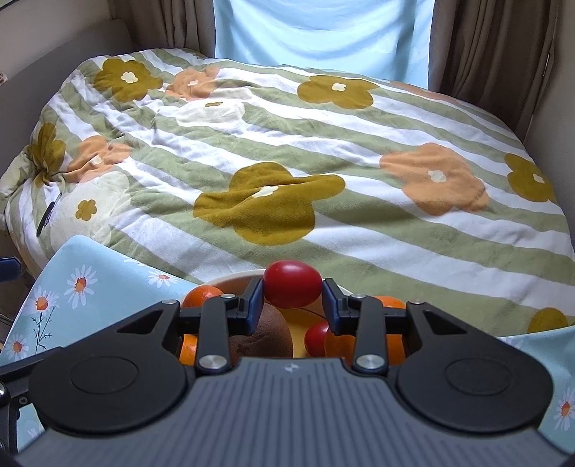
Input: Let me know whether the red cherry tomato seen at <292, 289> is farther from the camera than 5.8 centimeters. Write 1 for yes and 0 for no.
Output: 1
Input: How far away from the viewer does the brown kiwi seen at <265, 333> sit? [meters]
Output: 0.169 meters
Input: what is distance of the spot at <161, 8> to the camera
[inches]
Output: 36.7 inches
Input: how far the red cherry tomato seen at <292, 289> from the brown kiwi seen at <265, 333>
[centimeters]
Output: 5.7 centimeters
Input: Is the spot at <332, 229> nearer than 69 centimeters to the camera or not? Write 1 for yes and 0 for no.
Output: 1
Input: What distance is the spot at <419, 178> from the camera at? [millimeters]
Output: 571 millimeters
